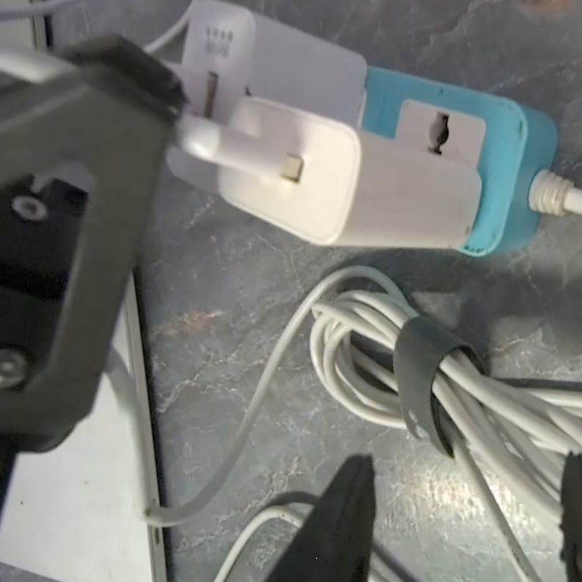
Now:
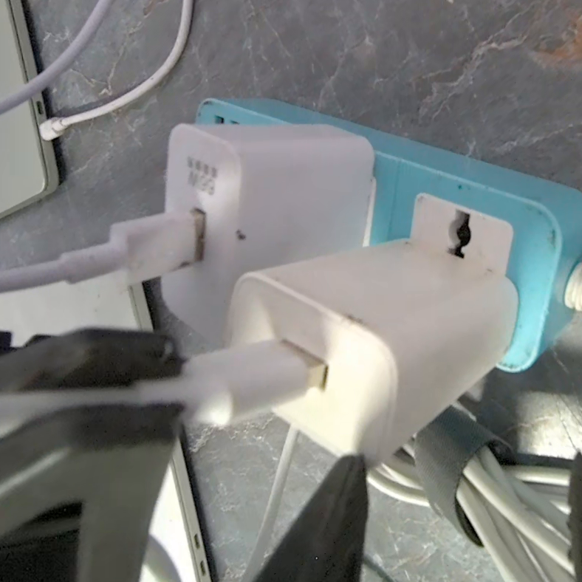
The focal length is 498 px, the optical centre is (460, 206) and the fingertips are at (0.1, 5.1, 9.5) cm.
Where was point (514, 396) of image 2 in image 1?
[489, 323]
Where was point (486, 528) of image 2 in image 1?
[457, 411]
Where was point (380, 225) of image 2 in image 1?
[369, 128]
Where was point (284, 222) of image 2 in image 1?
[287, 93]
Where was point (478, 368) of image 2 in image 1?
[443, 238]
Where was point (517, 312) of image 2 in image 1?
[482, 196]
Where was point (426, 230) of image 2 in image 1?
[409, 132]
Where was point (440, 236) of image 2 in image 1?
[421, 137]
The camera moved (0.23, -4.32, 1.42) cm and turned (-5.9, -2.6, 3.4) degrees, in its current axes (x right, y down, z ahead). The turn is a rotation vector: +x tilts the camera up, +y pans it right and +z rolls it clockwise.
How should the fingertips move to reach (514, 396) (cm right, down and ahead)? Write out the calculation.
Same point in image 1: (489, 323)
Lens distortion: small
With the camera's turn undone = (489, 323) rotated by (5.9, 2.6, -3.4) degrees = (516, 268)
Disparity in y = 268 - 396 = -128 px
Pixels from centre = 268 - 206 = 62 px
Depth = (focal length × move down - pixels from centre × move ahead) / disparity = (498 × (-4.32) - 62 × 1.42) / (-128) = (-2151.36 - 88.04) / (-128) = -2239.4 / (-128) = 17.5 cm
Right of the camera ≈ 1.9 cm
Down from the camera ≈ 6.3 cm
Offset = (right, down, depth) - fingertips = (1.9, 6.3, 17.5) - (0.1, 5.1, 9.5) = (1.8, 1.2, 8.0) cm
Between the fingers? no
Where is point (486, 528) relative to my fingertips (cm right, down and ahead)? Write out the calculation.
Same point in image 1: (457, 411)
Lens distortion: small
With the camera's turn undone = (457, 411) rotated by (5.9, 2.6, -3.4) degrees = (490, 353)
Disparity in y = 353 - 528 = -175 px
Pixels from centre = 353 - 206 = 147 px
Depth = (focal length × move down - pixels from centre × move ahead) / disparity = (498 × (-4.32) - 147 × 1.42) / (-175) = (-2151.36 - 208.74) / (-175) = -2360.1 / (-175) = 13.5 cm
Right of the camera ≈ 0.7 cm
Down from the camera ≈ 8.2 cm
Offset = (right, down, depth) - fingertips = (0.7, 8.2, 13.5) - (0.1, 5.1, 9.5) = (0.6, 3.1, 4.0) cm
Between the fingers? no
